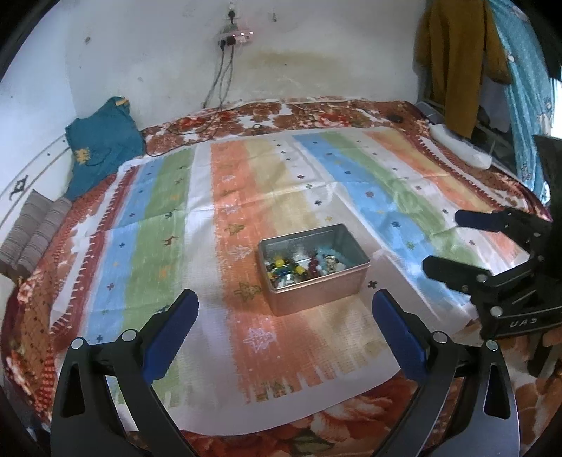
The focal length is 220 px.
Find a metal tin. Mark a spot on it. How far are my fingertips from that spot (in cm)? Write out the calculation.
Where the fingertips would meet: at (284, 288), depth ≈ 13.1 cm
Metal tin: at (307, 294), depth ≈ 27.0 cm
Ahead = object depth − fingertip depth = 27.0 − 13.1 = 13.9 cm
Right of the fingertips ≈ 3.0 cm
Down from the fingertips ≈ 4.6 cm
Straight-line distance = √(ahead² + right² + down²) = √(13.9² + 3.0² + 4.6²) = 14.9 cm
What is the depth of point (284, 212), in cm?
45.8
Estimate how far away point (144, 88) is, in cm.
74.6
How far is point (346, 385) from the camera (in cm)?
19.3
